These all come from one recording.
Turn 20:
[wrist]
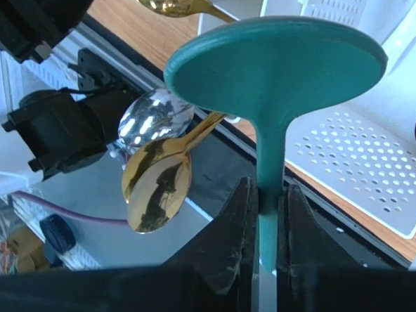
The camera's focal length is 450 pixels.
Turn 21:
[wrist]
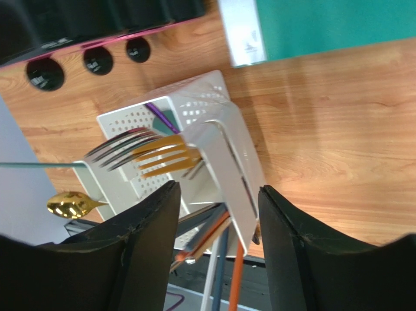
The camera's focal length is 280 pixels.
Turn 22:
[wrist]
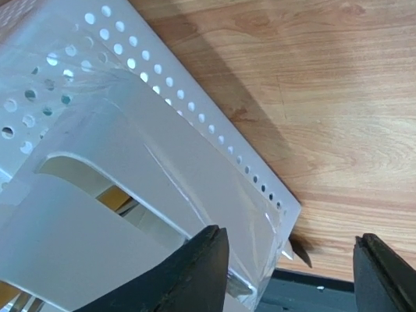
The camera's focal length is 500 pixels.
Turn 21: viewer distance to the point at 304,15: 24.5 cm
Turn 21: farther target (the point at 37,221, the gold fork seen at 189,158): the point at 37,221
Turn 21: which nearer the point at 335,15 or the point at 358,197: the point at 335,15
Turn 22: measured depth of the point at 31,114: 22.3 cm
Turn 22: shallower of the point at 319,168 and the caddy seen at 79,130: the caddy seen at 79,130
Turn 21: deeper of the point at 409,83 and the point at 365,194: the point at 365,194
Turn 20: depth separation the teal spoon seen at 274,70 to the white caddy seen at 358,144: 23.8 cm
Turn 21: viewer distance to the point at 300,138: 32.2 cm
